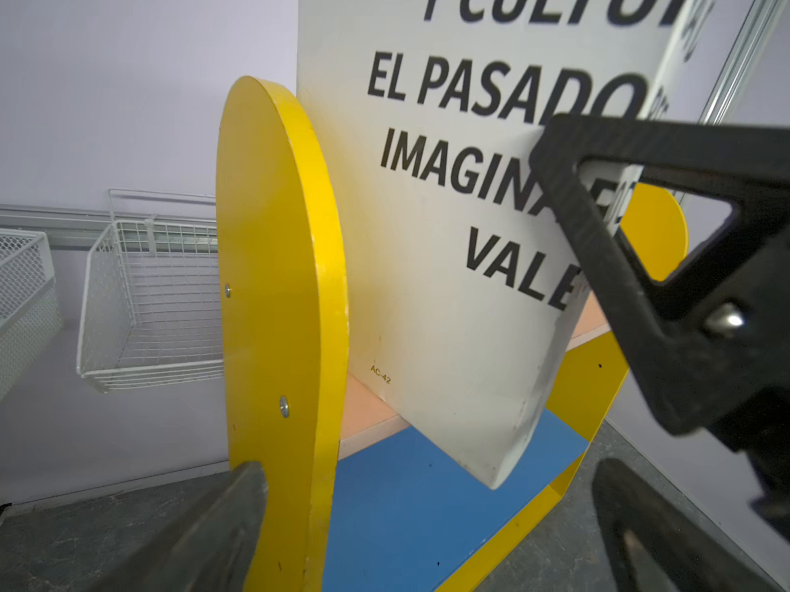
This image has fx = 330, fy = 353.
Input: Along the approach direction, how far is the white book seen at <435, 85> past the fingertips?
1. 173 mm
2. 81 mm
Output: 2
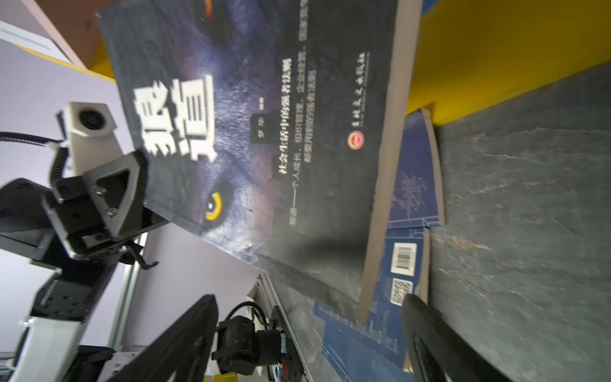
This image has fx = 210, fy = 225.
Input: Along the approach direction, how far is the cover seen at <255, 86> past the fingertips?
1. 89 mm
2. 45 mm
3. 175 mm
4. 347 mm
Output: 2
